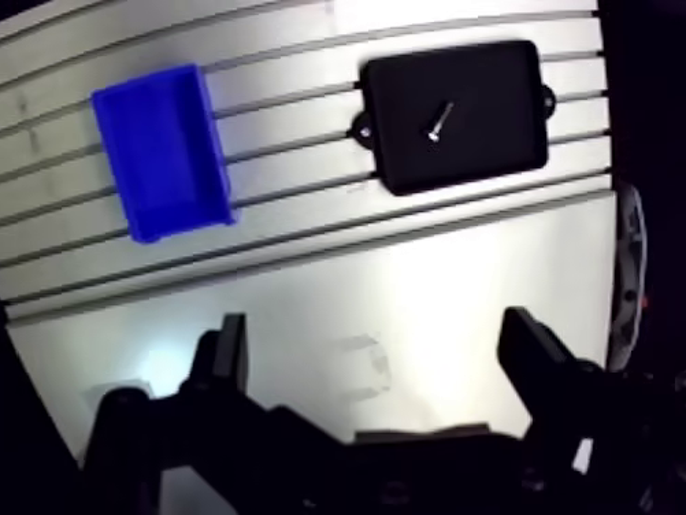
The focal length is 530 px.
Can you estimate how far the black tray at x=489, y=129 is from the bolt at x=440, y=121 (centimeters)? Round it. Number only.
6
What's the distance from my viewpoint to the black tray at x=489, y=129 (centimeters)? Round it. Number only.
57
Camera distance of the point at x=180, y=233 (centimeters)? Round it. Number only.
52
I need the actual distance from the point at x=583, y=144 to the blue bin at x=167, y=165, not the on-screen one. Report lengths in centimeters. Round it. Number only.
49
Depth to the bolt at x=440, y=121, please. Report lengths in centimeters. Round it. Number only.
54
